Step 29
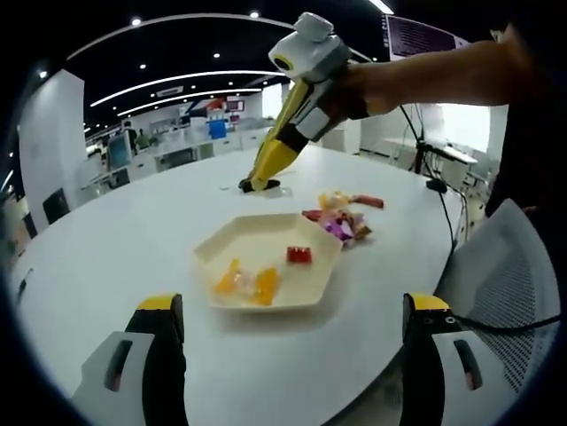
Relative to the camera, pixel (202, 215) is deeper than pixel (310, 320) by 22.4 centimetres.
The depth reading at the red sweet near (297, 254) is 27.5 centimetres.
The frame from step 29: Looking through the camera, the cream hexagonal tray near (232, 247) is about 30.4 centimetres away.
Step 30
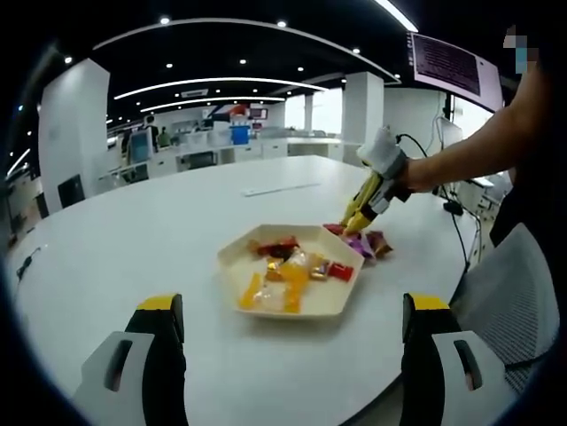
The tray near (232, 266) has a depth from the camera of 28.4 centimetres.
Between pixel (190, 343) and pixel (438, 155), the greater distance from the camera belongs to pixel (438, 155).
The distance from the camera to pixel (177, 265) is 28.2 centimetres.
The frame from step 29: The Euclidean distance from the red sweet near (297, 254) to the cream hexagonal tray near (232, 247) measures 11.3 centimetres.
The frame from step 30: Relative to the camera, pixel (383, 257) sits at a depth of 31.6 centimetres.
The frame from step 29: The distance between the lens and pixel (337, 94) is 16.1 centimetres.
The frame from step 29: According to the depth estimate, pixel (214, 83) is 505.8 centimetres from the camera.
